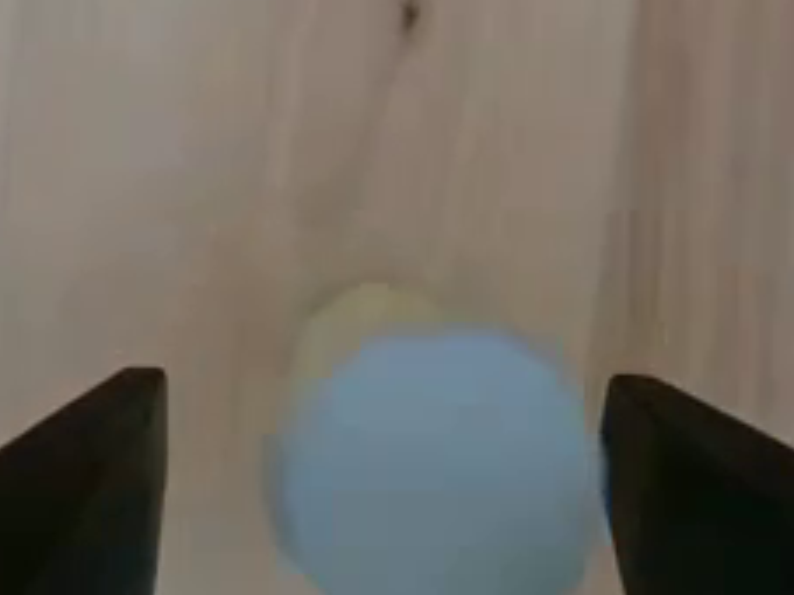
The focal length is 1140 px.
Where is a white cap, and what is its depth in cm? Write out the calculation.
Pixel: (435, 481)
Edge pixels: (276, 430), (598, 514)
Size in the image = sqrt((598 - 276)^2 + (514 - 430)^2) = 333 px
True size: about 2.8 cm
Distance = focal length * true size / size in the image = 1140 * 2.8 / 333 = 9.6 cm
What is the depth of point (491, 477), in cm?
9.5
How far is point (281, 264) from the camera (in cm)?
15.7
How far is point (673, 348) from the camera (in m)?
0.157
